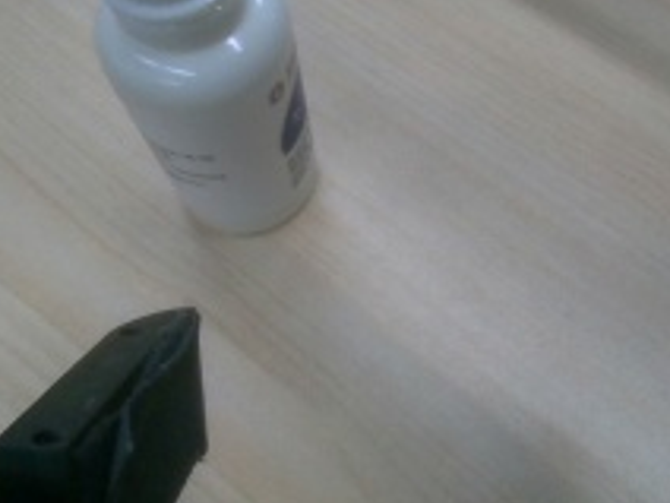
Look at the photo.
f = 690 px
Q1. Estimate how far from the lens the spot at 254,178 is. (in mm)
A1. Approximately 131 mm.

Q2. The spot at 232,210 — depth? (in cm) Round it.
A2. Somewhere near 14 cm.

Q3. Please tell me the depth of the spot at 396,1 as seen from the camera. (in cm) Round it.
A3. The camera is 17 cm from the spot at 396,1.

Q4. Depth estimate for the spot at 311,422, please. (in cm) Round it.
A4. The camera is 14 cm from the spot at 311,422.

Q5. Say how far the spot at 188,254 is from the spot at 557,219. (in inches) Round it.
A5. roughly 3 in

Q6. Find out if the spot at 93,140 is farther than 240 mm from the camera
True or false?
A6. false

